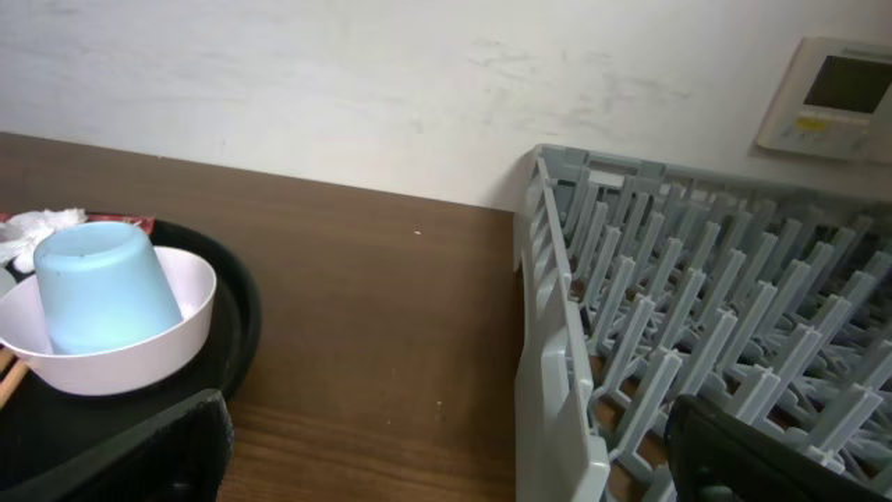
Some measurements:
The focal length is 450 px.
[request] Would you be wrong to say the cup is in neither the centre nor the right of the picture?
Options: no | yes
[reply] no
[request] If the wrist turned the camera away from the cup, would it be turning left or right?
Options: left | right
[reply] right
